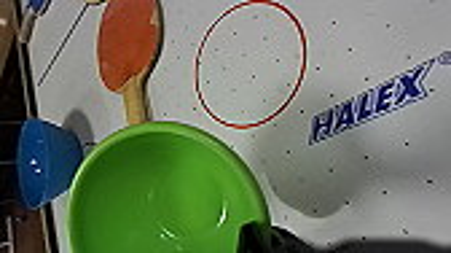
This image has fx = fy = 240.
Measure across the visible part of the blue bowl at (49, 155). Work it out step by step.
Real span ~ 12.3 cm
Edges: (49, 125), (49, 200)
Apparent span = 200 - 125 = 75 px
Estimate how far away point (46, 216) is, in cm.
52.4
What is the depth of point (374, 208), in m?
0.17
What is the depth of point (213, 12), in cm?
26.3
